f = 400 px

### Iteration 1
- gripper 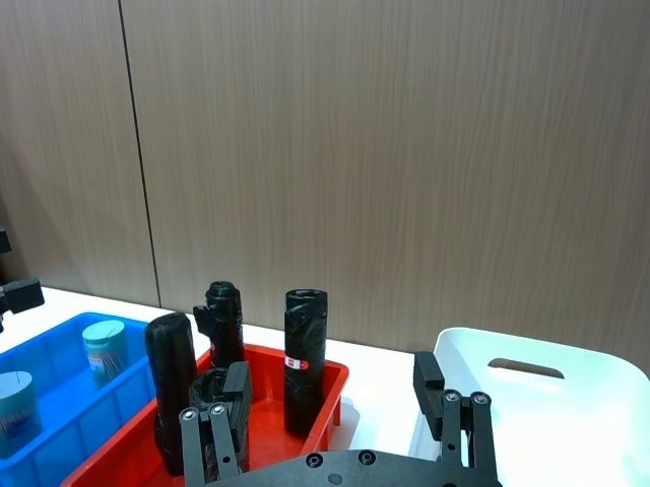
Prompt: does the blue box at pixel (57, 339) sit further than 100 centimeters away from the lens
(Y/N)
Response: N

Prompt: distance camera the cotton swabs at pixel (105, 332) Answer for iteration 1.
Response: 50.0 centimeters

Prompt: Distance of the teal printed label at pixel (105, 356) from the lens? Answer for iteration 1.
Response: 49.6 centimeters


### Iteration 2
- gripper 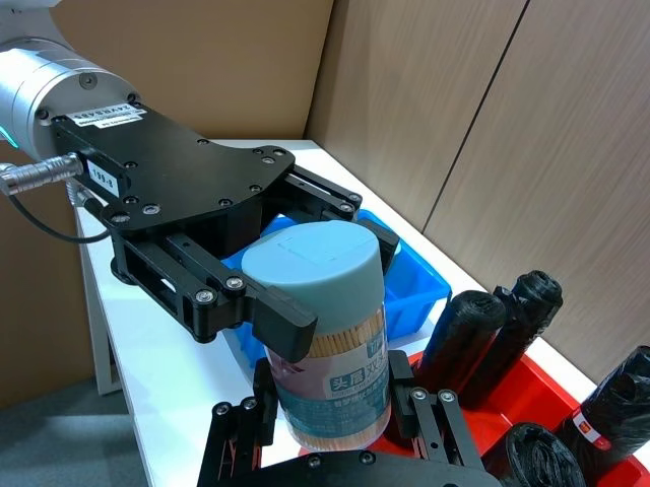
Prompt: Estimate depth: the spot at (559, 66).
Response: 47.6 centimeters

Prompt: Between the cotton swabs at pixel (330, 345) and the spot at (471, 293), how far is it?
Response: 19.7 centimeters

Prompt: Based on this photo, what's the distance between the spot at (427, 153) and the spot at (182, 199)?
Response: 57.3 centimeters

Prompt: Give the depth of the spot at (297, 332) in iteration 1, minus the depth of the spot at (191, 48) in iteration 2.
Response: -26.5 centimeters


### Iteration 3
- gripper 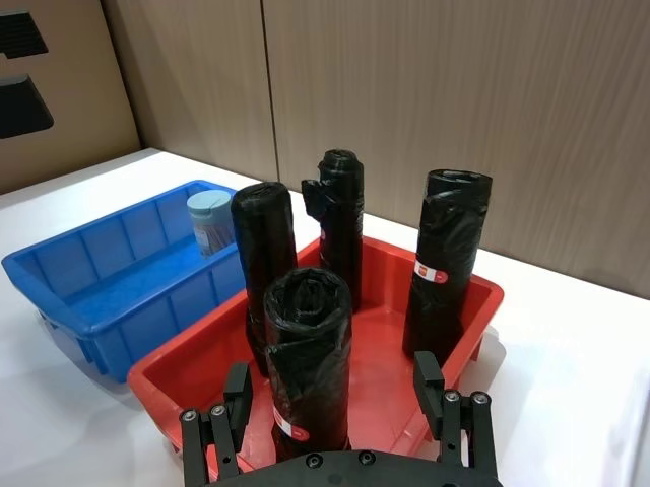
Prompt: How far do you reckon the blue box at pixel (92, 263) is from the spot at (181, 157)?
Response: 41.2 centimeters


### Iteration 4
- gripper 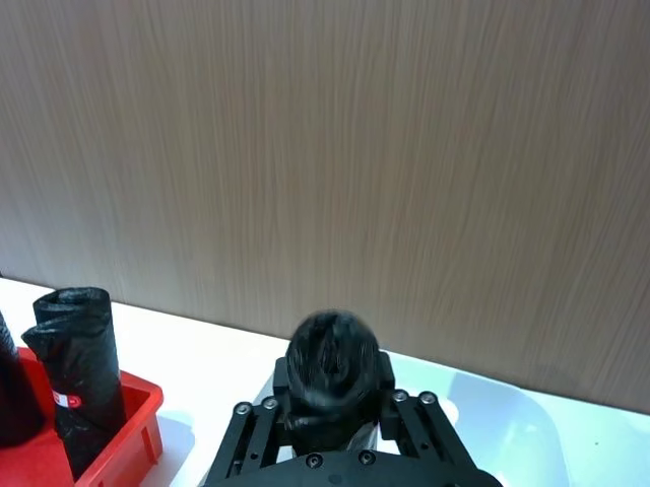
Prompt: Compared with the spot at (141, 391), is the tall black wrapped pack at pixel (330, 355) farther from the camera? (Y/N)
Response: N

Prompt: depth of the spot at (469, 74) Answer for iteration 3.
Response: 41.9 centimeters

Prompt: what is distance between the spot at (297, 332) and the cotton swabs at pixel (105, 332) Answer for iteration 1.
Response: 26.3 centimeters

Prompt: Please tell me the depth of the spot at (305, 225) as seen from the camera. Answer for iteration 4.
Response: 41.0 centimeters

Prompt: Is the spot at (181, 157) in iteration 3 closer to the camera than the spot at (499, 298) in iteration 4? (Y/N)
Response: N

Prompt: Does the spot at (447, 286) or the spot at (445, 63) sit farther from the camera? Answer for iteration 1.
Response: the spot at (447, 286)

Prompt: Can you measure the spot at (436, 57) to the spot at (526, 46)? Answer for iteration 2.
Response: 14.1 centimeters

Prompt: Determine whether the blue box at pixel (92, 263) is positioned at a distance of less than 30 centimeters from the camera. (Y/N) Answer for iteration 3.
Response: N

